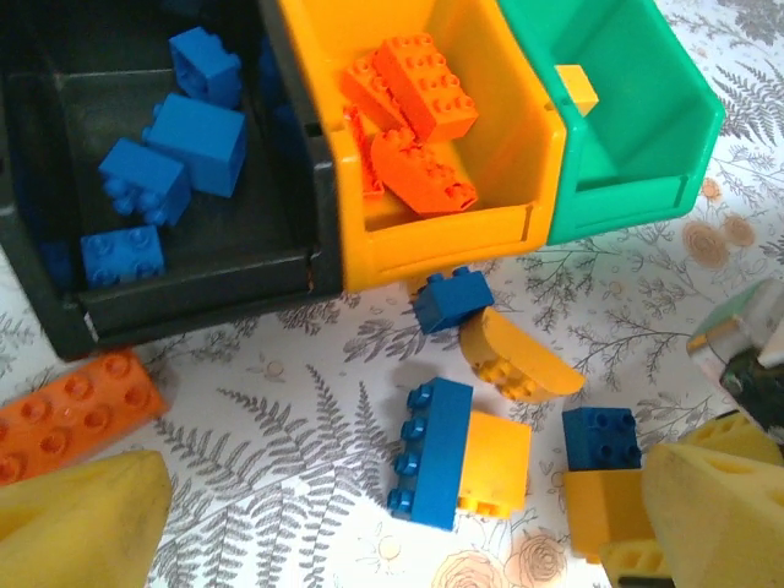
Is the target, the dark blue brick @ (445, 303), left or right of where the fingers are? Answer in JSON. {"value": "right"}
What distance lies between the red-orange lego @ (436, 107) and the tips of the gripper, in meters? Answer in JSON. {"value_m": 0.221}
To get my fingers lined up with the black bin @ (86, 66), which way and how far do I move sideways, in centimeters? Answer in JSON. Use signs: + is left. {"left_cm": 17.3}
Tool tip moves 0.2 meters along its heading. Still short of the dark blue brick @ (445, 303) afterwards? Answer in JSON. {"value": false}
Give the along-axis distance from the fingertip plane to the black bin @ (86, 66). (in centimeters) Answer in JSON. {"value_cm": 21.8}
